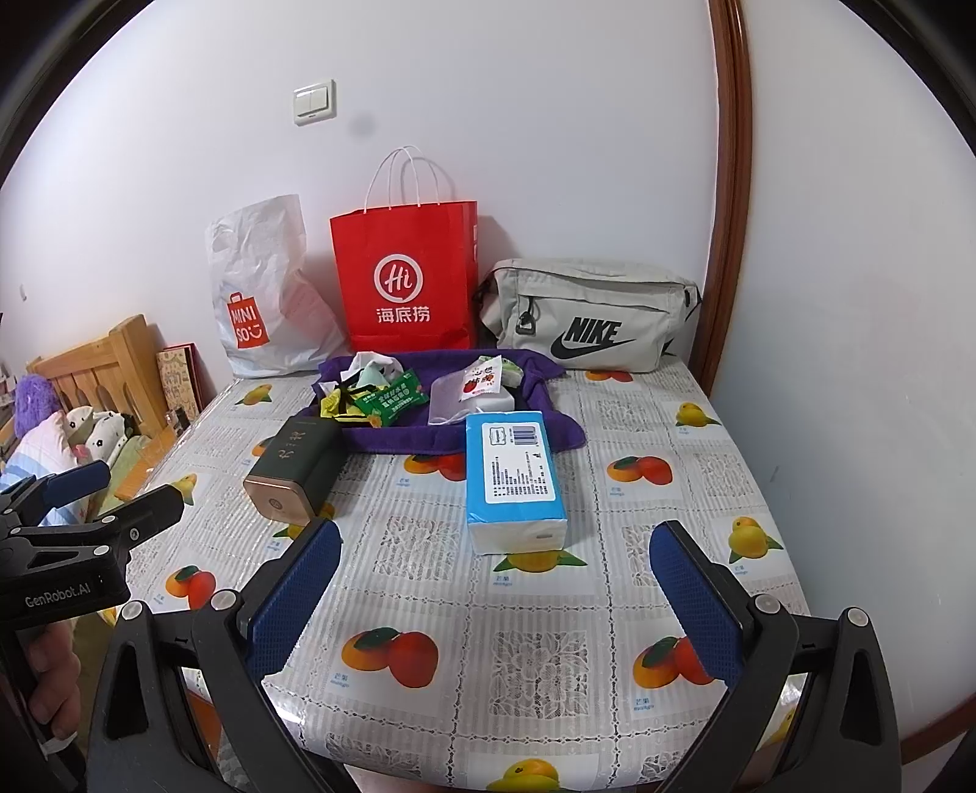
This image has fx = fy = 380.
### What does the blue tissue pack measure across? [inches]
3.3 inches

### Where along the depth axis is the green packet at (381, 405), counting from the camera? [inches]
18.8 inches

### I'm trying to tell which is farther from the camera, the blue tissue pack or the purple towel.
the purple towel

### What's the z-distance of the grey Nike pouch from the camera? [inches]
22.9 inches

